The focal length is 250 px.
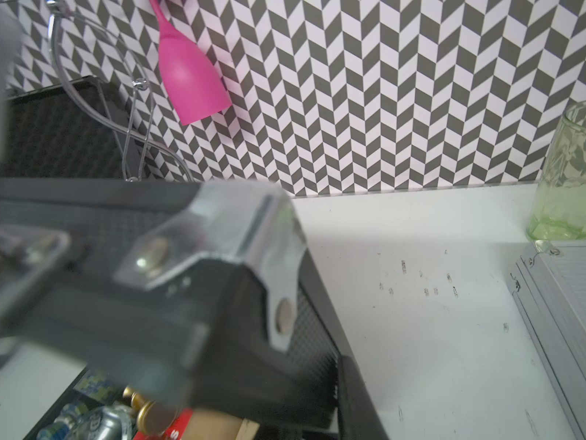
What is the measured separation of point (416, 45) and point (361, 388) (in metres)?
0.402

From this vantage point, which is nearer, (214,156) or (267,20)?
(267,20)

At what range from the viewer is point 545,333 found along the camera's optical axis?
0.688 ft

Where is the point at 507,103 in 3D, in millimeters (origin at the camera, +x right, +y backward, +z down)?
(297, -347, -150)

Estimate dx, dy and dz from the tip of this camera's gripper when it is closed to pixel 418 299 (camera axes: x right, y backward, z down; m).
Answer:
(0.136, -0.181, 0.029)

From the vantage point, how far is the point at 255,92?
1.339 ft

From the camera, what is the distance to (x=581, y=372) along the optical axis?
0.570 feet

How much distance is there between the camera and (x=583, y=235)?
259 millimetres

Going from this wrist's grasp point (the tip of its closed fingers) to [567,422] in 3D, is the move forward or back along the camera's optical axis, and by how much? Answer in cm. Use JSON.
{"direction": "forward", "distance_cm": 9.2}

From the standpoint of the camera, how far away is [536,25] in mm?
301

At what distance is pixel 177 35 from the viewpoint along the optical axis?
0.344m

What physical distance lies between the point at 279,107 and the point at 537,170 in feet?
1.340

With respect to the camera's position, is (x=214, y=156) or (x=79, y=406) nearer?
(x=79, y=406)

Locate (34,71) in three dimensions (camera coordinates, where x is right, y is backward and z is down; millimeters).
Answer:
(-464, -443, -246)

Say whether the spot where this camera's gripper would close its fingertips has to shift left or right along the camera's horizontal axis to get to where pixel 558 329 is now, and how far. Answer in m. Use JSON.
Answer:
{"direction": "right", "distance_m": 0.207}

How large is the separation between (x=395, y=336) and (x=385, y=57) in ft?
1.115

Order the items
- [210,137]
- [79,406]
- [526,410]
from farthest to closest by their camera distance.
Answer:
[210,137] → [79,406] → [526,410]

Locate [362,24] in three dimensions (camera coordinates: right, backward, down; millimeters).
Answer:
(92, -336, -243)

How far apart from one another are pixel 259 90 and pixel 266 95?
1.3 centimetres

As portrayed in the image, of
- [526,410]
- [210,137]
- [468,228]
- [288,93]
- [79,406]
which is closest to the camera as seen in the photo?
[526,410]

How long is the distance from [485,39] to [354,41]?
6.35 inches

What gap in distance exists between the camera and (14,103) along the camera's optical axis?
44.1cm

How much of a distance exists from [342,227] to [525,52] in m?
0.305

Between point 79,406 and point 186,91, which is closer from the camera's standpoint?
point 79,406

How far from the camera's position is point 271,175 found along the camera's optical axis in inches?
19.37

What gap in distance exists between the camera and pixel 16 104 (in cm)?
44.1

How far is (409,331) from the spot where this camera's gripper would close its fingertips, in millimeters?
201
